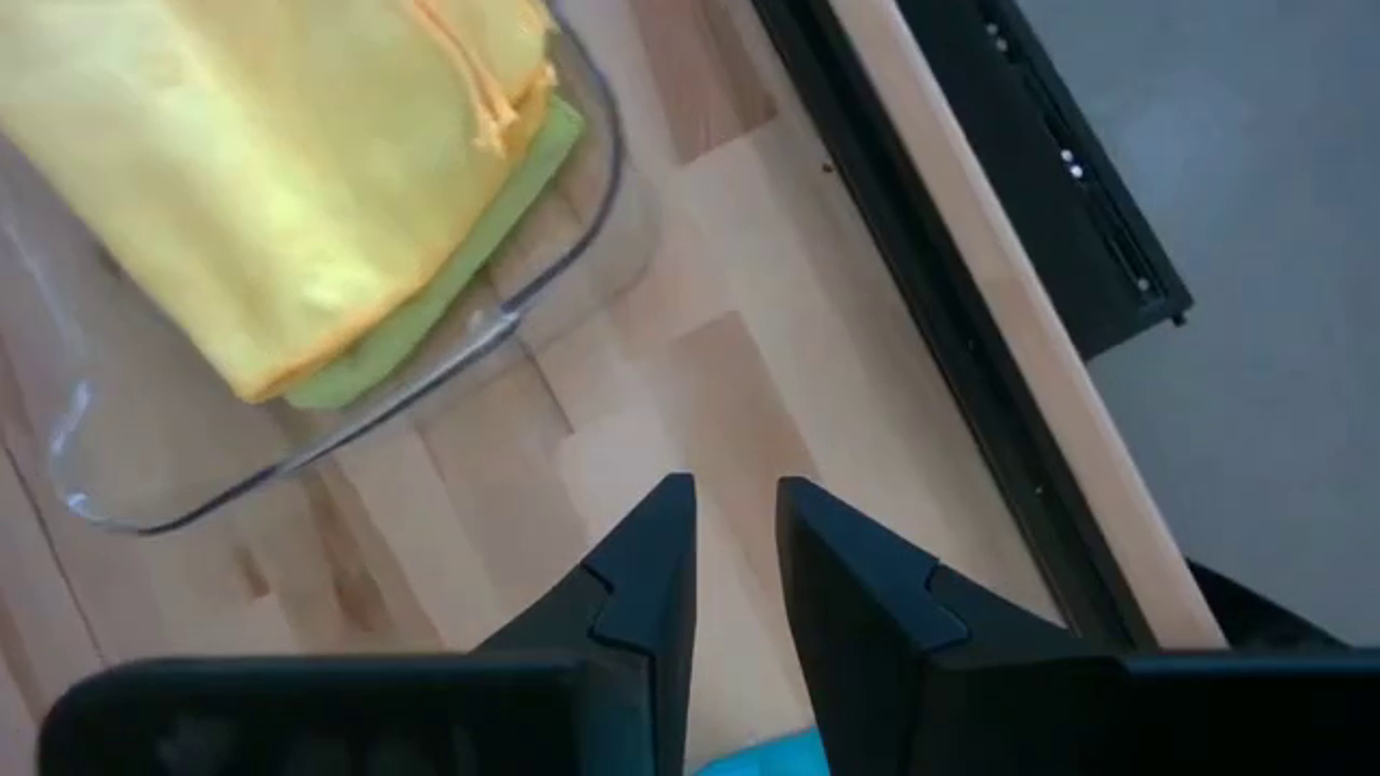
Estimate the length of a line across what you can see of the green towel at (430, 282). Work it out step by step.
Physical span ≈ 14.6 cm
Endpoints: (317, 409), (579, 117)
Apparent span = √((579 - 317)² + (409 - 117)²) = 392 px
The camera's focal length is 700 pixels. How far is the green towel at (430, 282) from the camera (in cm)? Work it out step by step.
Depth = focal length · physical span / apparent span = 700 · 14.6 / 392 = 26.1 cm
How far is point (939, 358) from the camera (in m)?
0.24
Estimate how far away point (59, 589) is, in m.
0.30
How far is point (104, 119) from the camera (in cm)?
19.9
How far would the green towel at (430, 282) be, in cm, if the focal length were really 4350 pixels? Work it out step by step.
Depth = focal length · physical span / apparent span = 4350 · 14.6 / 392 = 162.0 cm
